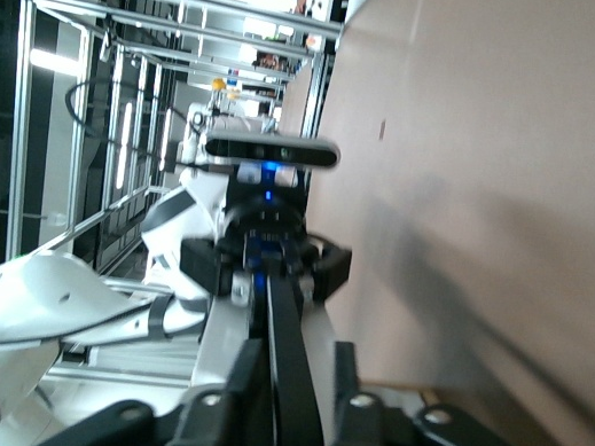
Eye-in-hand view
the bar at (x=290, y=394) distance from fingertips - 3.3 centimeters.
